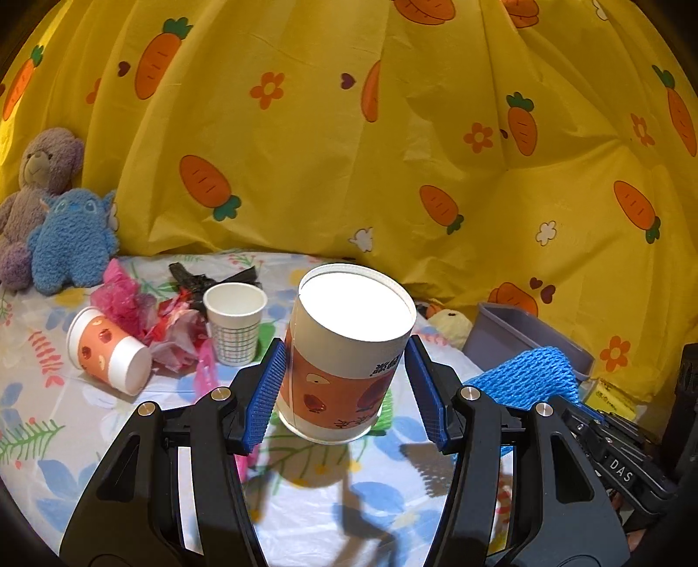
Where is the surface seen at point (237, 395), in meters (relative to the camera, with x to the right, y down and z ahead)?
(-0.035, 0.038, 0.075)

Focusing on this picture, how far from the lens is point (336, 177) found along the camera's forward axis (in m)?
0.467

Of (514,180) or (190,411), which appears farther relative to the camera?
(514,180)

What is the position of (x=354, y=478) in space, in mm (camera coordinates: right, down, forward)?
(8, 172, 180)

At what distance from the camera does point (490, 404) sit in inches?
2.57

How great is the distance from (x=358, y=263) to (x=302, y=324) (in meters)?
0.521

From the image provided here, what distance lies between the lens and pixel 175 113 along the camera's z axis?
12.21 inches

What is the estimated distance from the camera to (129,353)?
0.171 meters

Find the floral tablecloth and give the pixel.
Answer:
[66,436]

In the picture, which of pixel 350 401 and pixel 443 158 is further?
pixel 443 158

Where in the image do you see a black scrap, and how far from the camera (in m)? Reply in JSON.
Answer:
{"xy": [192, 279], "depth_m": 0.361}

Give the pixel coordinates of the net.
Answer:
(524, 380)

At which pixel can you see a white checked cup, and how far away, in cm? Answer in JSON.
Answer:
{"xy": [236, 323], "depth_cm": 24.3}

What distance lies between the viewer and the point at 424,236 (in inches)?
26.68

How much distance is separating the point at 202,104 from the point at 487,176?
720 millimetres

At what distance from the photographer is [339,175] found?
466mm

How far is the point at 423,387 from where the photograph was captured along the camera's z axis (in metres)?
0.086

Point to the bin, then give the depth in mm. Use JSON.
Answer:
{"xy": [524, 336], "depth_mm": 309}

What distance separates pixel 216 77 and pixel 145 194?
26.5 centimetres

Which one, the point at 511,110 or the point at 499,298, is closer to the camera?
the point at 511,110

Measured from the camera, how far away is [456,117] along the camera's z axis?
524 millimetres

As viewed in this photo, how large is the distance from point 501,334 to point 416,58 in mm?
621
